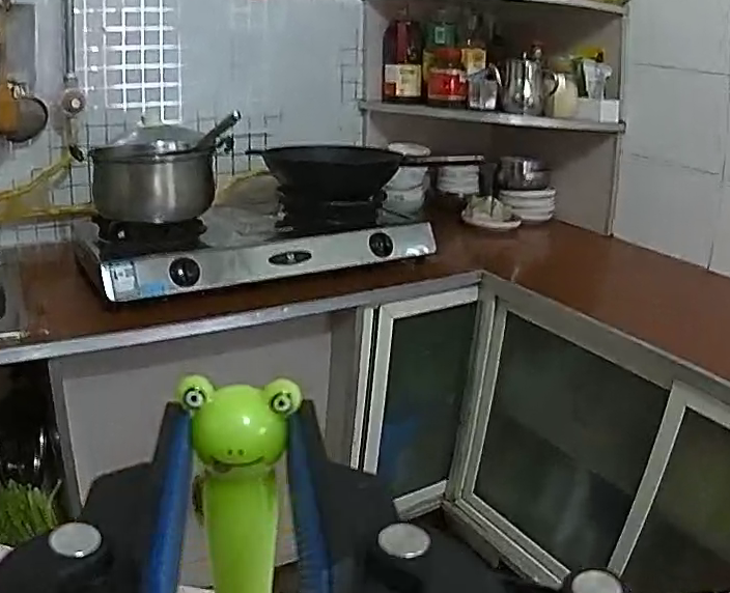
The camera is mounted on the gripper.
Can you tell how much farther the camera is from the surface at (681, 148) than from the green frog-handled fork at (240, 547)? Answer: 138 cm.
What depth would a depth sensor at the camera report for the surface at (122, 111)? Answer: 140 cm.
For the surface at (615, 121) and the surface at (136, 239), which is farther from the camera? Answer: The surface at (615, 121).
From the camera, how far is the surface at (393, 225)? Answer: 135 cm.
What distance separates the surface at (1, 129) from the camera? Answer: 118 cm.
